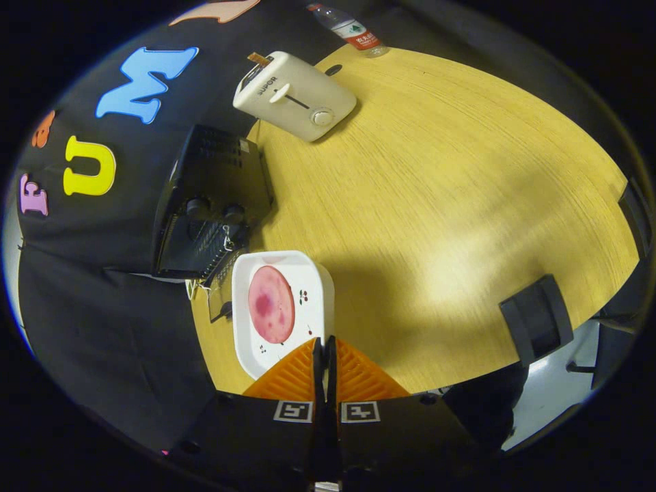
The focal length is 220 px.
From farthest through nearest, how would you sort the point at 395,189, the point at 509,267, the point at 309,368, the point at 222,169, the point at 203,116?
the point at 203,116
the point at 222,169
the point at 395,189
the point at 509,267
the point at 309,368

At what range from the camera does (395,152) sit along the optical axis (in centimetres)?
24.0

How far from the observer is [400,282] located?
0.211 m

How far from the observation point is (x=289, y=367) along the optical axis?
0.331 ft

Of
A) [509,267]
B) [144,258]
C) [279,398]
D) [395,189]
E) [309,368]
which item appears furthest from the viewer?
[144,258]

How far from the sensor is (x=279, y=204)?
0.387m

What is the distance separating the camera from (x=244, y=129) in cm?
56.2

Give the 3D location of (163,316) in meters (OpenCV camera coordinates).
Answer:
(-0.661, 0.316, 0.648)

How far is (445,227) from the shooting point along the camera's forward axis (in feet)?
0.619

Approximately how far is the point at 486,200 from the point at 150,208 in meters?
0.957

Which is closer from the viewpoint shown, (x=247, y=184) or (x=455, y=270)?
(x=455, y=270)

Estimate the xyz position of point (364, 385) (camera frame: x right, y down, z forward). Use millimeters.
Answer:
(17, 76, 83)

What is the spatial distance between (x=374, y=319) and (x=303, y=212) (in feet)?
0.688

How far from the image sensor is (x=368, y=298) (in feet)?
0.769

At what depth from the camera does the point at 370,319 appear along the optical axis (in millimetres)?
227

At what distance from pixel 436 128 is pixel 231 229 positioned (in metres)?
0.374

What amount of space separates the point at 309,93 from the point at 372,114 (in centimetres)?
10.5

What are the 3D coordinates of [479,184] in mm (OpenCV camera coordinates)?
(145, -69, 167)

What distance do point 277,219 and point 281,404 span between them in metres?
0.356

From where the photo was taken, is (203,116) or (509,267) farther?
(203,116)

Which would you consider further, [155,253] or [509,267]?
[155,253]

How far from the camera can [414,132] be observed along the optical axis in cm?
22.3

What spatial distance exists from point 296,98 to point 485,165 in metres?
0.244
